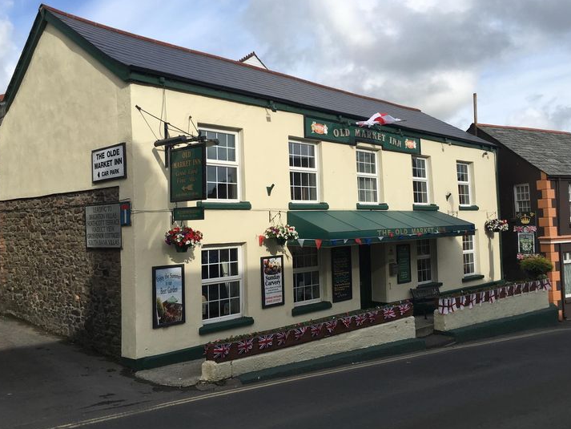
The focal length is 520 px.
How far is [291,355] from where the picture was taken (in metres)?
10.2

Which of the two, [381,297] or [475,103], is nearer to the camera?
[381,297]

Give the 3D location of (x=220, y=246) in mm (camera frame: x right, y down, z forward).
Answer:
(-1443, 713, 11568)

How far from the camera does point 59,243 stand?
12405 mm

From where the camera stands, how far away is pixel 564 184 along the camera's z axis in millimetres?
21262

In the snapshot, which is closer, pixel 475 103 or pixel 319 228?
pixel 319 228

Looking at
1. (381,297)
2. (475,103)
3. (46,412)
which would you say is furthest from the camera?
(475,103)

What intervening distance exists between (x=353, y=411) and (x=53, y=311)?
27.6 ft

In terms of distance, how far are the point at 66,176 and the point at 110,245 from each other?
102 inches

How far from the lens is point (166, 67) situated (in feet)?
37.4

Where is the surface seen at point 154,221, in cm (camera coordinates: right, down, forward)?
(-261, 14, 1034)

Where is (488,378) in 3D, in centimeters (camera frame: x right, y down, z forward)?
(371, 299, 937)

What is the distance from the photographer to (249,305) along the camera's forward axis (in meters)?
11.8

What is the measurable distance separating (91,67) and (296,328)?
707 centimetres

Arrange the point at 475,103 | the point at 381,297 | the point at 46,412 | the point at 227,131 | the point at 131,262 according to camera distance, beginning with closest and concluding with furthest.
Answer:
the point at 46,412, the point at 131,262, the point at 227,131, the point at 381,297, the point at 475,103

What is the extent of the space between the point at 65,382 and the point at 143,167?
4158 mm

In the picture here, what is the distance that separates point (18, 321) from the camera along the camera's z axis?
45.3ft

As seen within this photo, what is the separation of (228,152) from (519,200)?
597 inches

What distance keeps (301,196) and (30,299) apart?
7.51 m

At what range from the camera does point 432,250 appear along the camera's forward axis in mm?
17521

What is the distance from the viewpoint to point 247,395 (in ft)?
27.5

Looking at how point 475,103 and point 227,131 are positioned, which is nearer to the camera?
point 227,131

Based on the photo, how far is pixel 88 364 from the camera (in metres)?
10.4
